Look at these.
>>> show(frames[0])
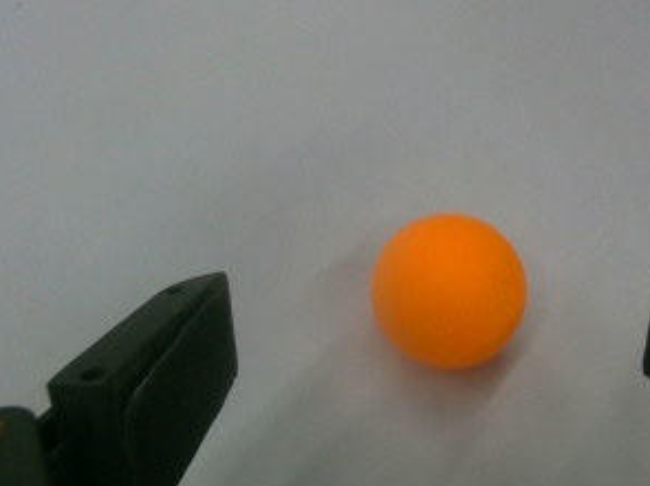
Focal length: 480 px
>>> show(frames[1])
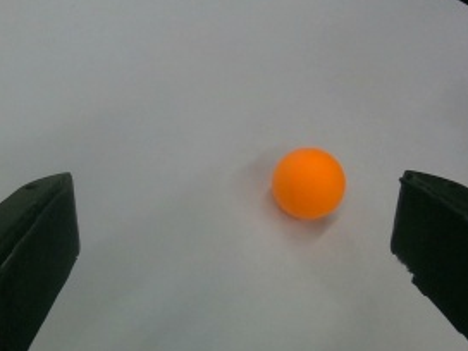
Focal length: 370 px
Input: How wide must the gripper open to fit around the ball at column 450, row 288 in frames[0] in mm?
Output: 38
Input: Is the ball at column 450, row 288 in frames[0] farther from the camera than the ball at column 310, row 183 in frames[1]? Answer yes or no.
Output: No
